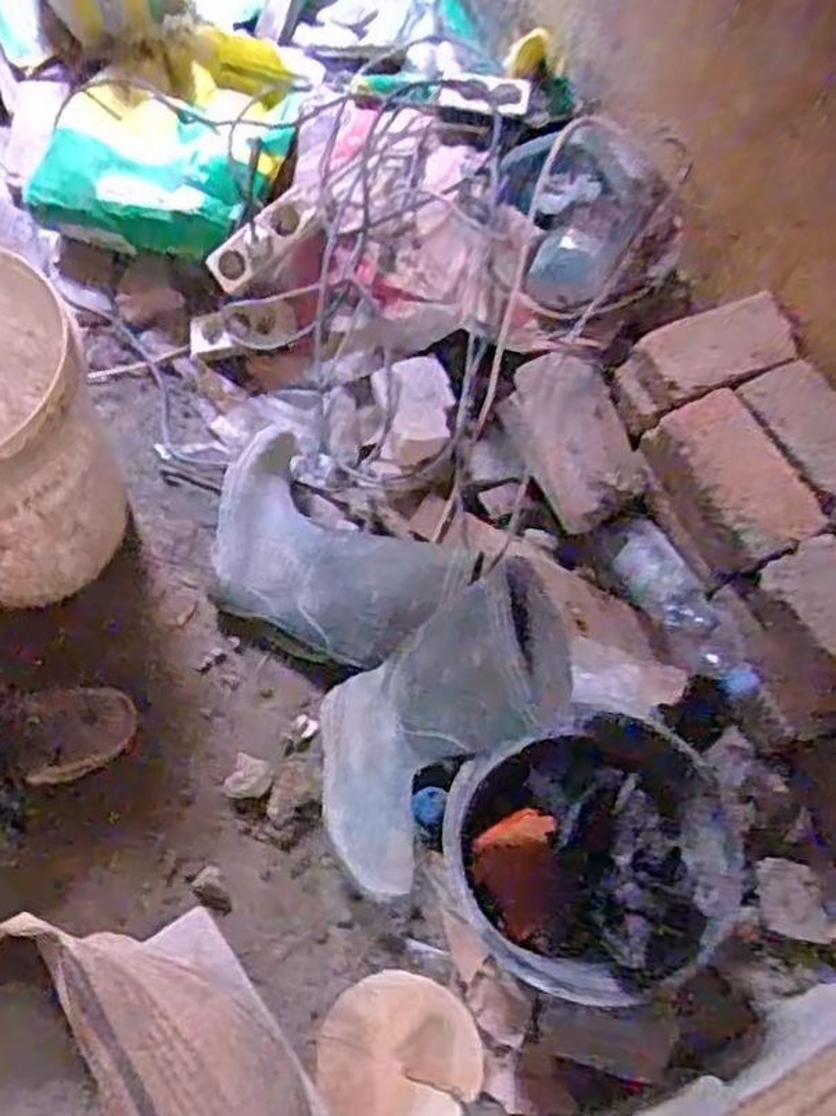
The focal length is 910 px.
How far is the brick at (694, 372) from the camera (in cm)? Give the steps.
Edge pixels: (615, 399), (785, 315)
True size ~ 20.8 cm
Size in the image = sqrt((785 - 615)**2 + (399 - 315)**2) = 190 px
Distance from the camera = focal length * true size / size in the image = 910 * 20.8 / 190 = 99.6 cm
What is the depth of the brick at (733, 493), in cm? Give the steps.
Edge pixels: (667, 414), (779, 557)
True size ~ 18.9 cm
Size in the image = sqrt((779 - 667)**2 + (557 - 414)**2) = 182 px
Distance from the camera = focal length * true size / size in the image = 910 * 18.9 / 182 = 94.5 cm
